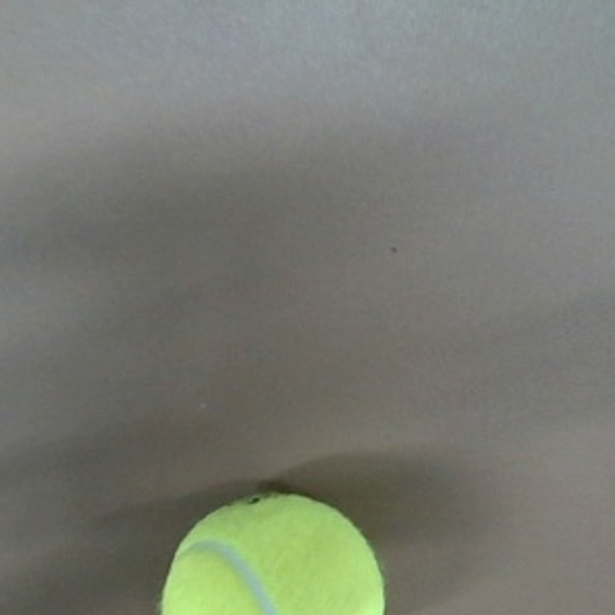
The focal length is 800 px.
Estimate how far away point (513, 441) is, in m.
0.26
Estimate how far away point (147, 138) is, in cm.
22.2
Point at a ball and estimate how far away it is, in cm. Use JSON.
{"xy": [270, 607], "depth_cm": 22.1}
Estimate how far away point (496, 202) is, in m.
0.23
